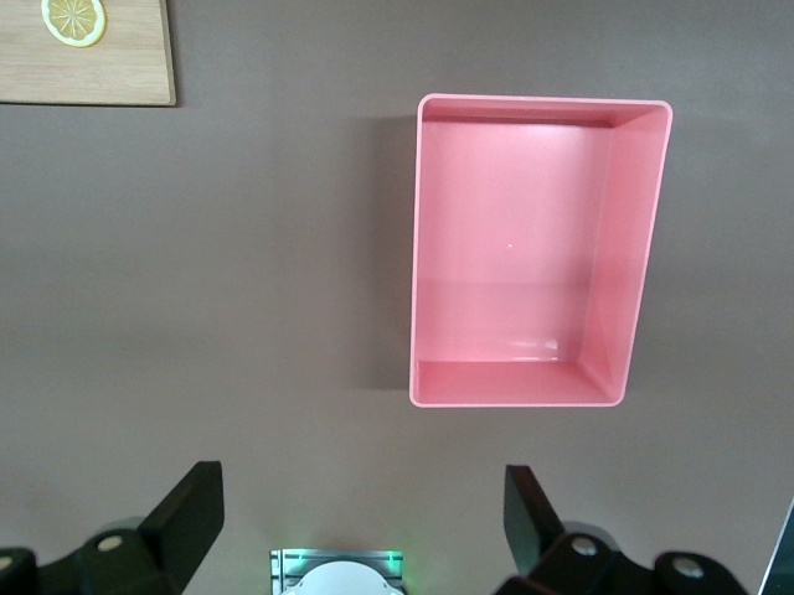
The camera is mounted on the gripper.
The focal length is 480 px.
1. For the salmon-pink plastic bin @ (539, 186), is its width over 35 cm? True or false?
False
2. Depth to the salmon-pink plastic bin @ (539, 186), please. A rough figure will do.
Looks like 56 cm.
